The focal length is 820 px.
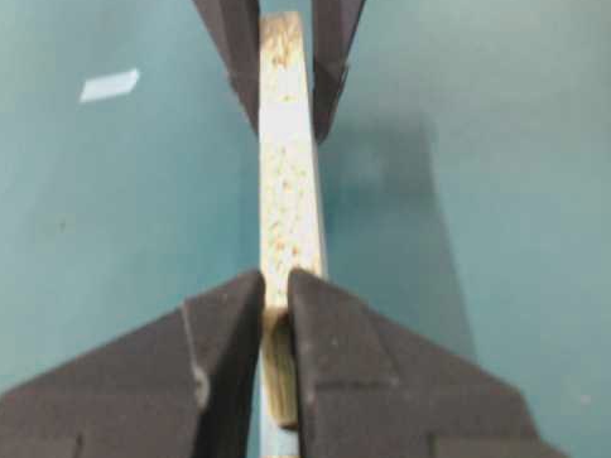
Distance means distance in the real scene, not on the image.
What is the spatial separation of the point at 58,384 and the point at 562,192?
9.51 inches

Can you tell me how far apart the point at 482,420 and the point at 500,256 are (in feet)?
0.671

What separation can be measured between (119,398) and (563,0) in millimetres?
380

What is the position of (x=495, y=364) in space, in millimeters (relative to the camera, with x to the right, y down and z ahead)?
(57, 40, 244)

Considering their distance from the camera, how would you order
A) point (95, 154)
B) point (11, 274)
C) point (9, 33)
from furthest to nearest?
point (9, 33) > point (95, 154) > point (11, 274)

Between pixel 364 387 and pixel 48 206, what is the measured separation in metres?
0.315

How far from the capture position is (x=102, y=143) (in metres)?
0.409

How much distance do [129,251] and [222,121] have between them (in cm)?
9.2

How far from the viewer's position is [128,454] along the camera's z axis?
0.078 metres

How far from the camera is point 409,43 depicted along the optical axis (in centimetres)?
41.3

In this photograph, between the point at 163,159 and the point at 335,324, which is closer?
the point at 335,324

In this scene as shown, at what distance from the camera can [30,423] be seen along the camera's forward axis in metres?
0.082

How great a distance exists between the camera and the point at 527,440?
7.8 centimetres

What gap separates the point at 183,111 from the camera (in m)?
0.414

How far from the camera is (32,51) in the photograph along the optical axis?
0.499 meters

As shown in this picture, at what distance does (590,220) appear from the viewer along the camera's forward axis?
0.284m

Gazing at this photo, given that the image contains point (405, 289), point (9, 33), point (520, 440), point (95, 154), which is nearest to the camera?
point (520, 440)

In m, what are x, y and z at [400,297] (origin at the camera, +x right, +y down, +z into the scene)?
(0.032, 0.023, 0.275)

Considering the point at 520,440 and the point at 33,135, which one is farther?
the point at 33,135

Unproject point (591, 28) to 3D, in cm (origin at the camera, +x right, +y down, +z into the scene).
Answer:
(13.3, -9.3, 38.7)

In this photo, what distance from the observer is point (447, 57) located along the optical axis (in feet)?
1.300

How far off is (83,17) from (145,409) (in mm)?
478

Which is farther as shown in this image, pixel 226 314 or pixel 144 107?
pixel 144 107
